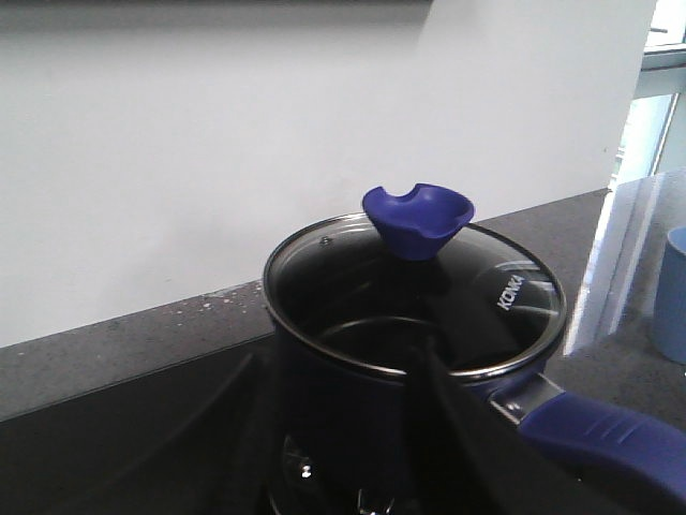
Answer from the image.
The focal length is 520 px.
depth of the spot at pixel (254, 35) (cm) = 47.6
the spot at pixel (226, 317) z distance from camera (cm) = 51.6
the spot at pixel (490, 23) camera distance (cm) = 60.9
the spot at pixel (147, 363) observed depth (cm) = 45.6
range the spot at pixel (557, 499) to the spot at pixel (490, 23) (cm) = 62.6
